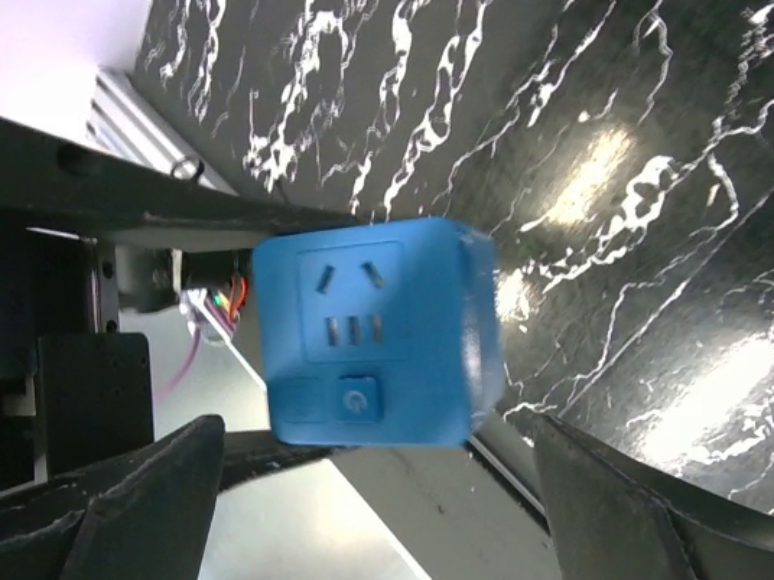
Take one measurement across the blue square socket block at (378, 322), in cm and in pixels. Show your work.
Real span ≈ 5.7 cm
Edges: (372, 226), (386, 445)
Apparent span = √((386 - 372)² + (445 - 226)²) = 219 px
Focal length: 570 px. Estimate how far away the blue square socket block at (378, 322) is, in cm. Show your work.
Distance from the camera = focal length · real span / apparent span = 570 · 5.7 / 219 = 14.8 cm
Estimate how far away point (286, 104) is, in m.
0.498
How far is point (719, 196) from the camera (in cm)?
31.5
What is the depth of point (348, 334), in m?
0.151
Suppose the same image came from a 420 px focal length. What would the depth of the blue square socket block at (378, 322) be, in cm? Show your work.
Distance from the camera = focal length · real span / apparent span = 420 · 5.7 / 219 = 10.9 cm
